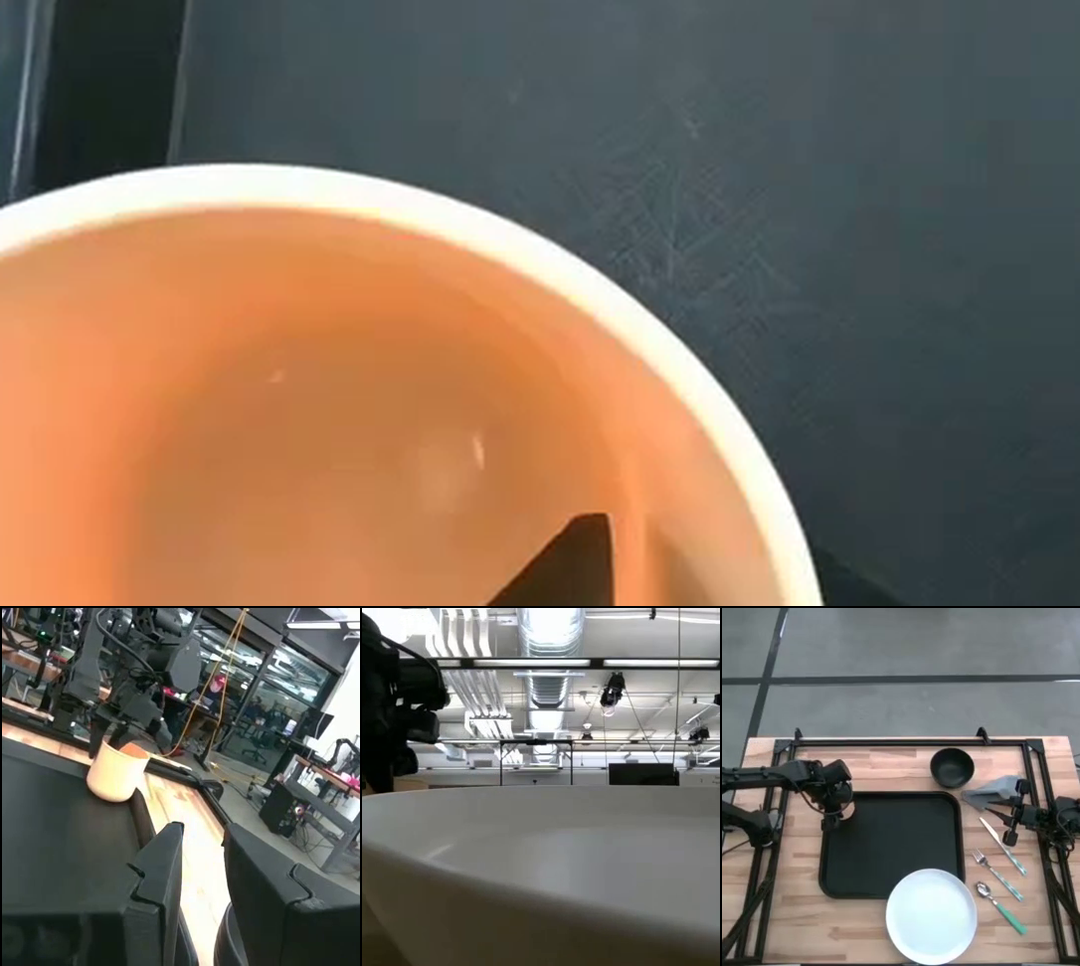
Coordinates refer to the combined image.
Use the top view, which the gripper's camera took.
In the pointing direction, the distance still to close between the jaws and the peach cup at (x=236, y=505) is 2.3 centimetres.
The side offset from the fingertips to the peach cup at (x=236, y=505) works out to 6.5 centimetres to the left.
